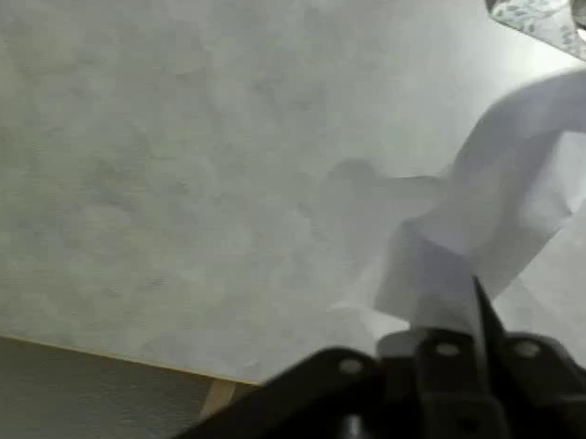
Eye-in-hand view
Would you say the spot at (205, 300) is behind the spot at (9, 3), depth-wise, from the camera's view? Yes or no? yes
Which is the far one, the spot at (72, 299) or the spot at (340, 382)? spot at (72, 299)
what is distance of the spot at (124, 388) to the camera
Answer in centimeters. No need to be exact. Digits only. 87
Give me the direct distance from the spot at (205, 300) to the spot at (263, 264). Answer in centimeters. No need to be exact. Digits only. 8
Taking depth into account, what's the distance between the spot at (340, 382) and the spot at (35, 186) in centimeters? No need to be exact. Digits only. 58
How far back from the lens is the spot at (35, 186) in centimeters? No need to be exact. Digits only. 64
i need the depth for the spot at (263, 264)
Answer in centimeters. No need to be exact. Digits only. 64
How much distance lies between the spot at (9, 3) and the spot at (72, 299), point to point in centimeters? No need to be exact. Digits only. 30
